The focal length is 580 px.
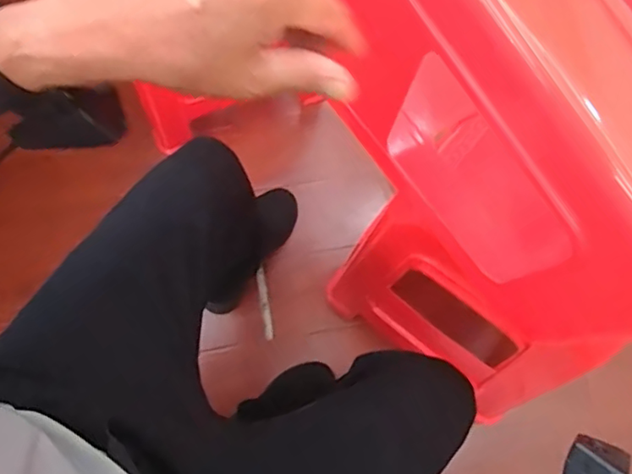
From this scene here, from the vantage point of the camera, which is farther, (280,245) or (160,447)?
(280,245)

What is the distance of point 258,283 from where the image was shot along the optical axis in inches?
43.18

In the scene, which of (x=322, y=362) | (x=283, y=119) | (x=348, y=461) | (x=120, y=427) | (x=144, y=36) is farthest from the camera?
(x=283, y=119)

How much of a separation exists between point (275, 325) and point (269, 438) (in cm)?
50.7

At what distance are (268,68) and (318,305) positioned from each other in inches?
32.09

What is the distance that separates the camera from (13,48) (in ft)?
0.906

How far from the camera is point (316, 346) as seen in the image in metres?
1.050

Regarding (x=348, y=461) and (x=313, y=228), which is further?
(x=313, y=228)

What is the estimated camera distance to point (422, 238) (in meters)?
0.632

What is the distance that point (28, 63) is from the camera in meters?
0.280

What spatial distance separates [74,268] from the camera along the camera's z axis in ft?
1.913

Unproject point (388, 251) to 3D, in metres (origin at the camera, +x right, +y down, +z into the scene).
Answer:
(0.090, 0.018, 0.708)

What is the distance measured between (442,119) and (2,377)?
1.644 feet

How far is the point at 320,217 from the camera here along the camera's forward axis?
1.146m

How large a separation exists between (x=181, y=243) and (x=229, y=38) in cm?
35.5

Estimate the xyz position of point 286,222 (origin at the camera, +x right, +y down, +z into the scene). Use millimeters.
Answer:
(-57, -28, 1099)

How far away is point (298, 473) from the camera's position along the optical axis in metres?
0.560

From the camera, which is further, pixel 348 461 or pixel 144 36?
pixel 348 461

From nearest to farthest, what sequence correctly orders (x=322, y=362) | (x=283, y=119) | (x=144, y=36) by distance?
(x=144, y=36) < (x=322, y=362) < (x=283, y=119)

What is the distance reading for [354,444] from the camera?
58.5 cm

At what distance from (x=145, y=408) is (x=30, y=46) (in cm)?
36.0

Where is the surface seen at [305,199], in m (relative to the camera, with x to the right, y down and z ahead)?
(-0.020, -0.076, 1.156)

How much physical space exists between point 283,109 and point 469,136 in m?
0.638
